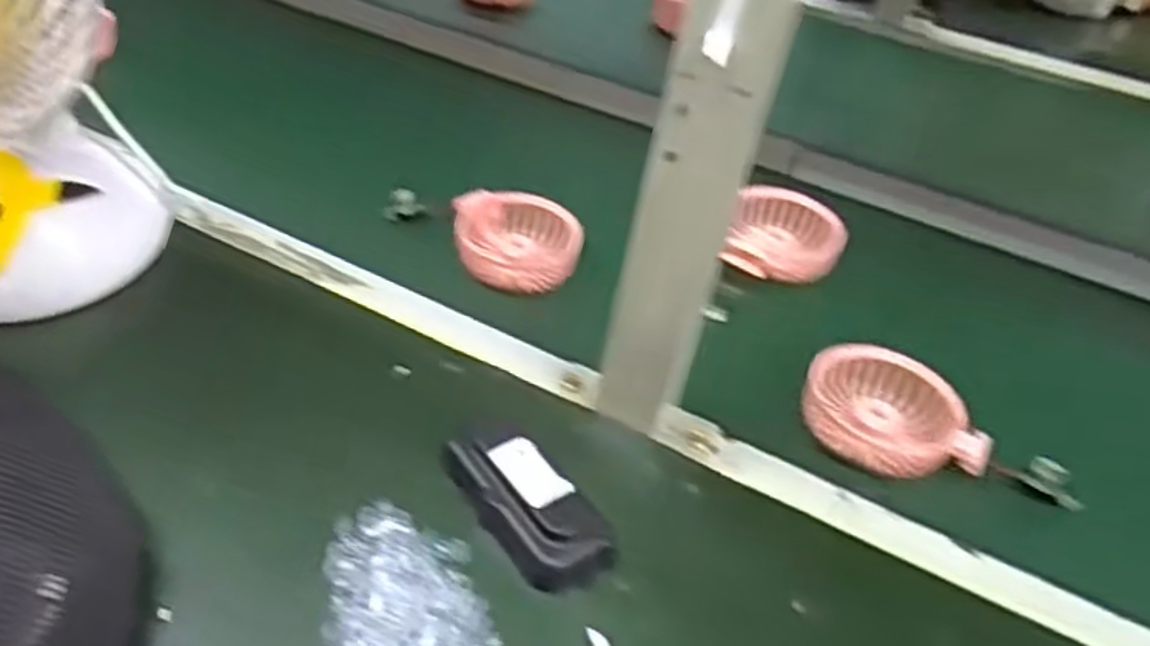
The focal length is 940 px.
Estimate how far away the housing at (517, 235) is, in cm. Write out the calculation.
Endpoints: (453, 241), (583, 241)
Physical size ≈ 9.9 cm
Size in the image = 583 - 453 = 130 px
Depth = focal length × physical size / size in the image = 940 × 9.9 / 130 = 71.6 cm
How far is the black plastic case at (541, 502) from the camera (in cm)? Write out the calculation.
Endpoints: (474, 435), (591, 581)
Physical size ≈ 10.1 cm
Size in the image = √((591 - 474)² + (581 - 435)²) = 187 px
Depth = focal length × physical size / size in the image = 940 × 10.1 / 187 = 50.8 cm
